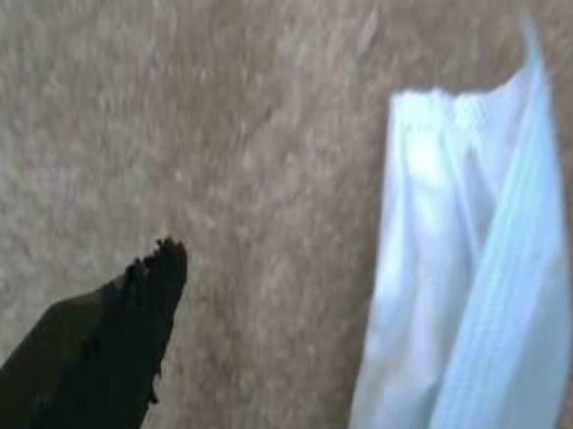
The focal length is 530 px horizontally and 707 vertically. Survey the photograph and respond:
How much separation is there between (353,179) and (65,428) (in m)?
0.094

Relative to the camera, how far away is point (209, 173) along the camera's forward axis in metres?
0.157

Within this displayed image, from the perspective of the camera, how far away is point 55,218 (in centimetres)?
16.5

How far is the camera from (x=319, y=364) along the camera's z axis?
0.145 metres

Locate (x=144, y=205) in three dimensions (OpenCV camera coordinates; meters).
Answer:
(-0.040, -0.002, 0.161)

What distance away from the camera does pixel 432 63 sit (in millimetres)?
152

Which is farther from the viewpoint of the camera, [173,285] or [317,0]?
[317,0]

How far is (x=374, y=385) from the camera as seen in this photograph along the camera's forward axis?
12.1 centimetres

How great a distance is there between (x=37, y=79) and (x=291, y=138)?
79 mm

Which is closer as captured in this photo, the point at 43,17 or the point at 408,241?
the point at 408,241

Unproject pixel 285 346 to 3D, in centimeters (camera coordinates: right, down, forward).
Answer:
(0.0, 2.8, 14.8)

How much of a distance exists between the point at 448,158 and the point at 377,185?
23 millimetres

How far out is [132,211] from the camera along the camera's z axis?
0.161 m

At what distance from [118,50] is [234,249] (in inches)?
2.35

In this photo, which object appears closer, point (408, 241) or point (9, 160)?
point (408, 241)

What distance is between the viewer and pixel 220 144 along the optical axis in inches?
6.24

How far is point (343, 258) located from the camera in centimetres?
14.9

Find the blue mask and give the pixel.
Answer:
(466, 349)
